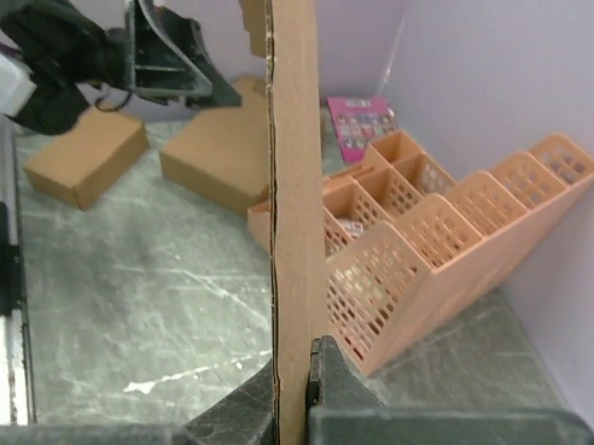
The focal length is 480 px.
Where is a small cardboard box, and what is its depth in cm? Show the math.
Pixel: (82, 163)
Edge pixels: (48, 194), (127, 115)
Apparent size = √((127 − 48)² + (194 − 115)²) = 112 px
True size ≈ 18.7 cm
Depth = focal length × true size ÷ apparent size = 480 × 18.7 ÷ 112 = 80.1 cm
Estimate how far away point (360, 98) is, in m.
1.06
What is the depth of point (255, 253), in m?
0.77
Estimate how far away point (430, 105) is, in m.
0.92
